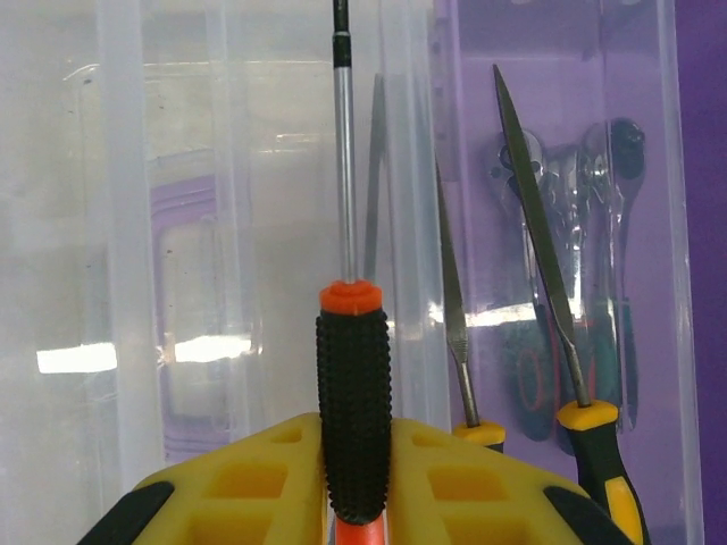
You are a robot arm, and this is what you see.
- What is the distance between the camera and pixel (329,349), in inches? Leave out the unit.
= 3.2
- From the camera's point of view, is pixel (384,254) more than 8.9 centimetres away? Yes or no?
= yes
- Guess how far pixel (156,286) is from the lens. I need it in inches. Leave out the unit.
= 8.1
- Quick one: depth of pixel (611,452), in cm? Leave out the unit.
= 13.8
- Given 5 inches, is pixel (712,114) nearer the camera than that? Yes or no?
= no
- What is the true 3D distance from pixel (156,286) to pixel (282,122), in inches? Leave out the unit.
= 3.8
